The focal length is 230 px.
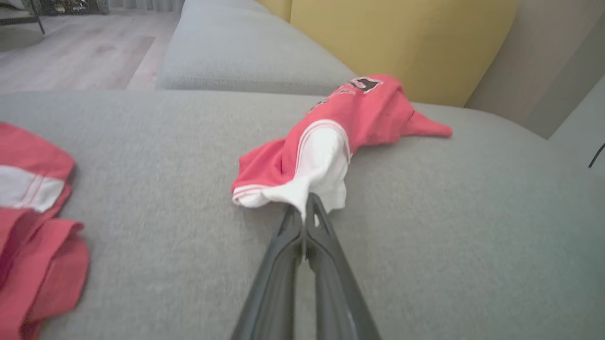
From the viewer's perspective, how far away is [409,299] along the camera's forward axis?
164mm

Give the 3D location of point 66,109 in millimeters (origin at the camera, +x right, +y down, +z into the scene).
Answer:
(-289, -87, 268)

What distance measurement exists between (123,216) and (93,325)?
73 mm

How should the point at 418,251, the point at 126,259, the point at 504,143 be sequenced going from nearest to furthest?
the point at 126,259 < the point at 418,251 < the point at 504,143

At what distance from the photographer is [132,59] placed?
4.547 feet

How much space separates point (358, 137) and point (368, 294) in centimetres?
15.4

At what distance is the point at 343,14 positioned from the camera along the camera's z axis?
0.830 meters

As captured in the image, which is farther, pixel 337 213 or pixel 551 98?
pixel 551 98

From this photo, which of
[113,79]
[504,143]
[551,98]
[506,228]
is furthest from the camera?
[113,79]

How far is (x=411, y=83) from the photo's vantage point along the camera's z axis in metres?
0.625

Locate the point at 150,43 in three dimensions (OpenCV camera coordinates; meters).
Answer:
(-1.135, -1.018, 1.665)

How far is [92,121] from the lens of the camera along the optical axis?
25.1cm

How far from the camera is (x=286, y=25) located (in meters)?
1.103

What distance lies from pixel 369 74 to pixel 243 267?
73.1cm

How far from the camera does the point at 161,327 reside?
127 mm

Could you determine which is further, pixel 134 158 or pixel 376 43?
pixel 376 43

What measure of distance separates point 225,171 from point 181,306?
11.7cm

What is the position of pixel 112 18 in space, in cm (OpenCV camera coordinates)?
(-183.3, -156.8, 210.8)

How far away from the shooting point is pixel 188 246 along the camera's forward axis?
160 millimetres

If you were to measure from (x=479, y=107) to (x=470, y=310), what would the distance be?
0.775m

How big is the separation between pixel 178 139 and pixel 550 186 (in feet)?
1.605

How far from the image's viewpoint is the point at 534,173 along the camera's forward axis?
32.9cm

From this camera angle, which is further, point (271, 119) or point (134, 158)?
point (271, 119)
